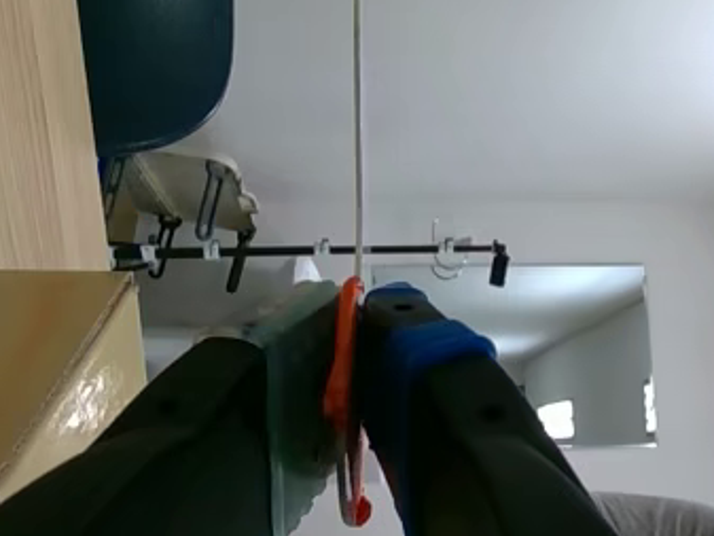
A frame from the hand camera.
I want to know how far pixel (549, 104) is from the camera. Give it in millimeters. 1998 mm
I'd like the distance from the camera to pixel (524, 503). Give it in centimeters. 7.3 cm
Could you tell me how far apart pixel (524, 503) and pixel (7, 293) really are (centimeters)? 18.9 cm
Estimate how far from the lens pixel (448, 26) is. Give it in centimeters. 168.1 cm
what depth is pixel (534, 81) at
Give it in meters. 1.883 m
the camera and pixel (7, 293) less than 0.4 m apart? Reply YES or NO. YES
